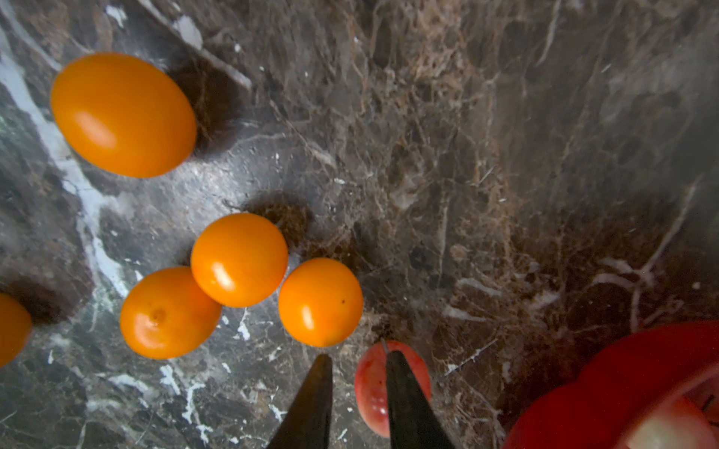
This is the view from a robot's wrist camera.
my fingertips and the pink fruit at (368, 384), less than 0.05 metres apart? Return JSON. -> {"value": true}
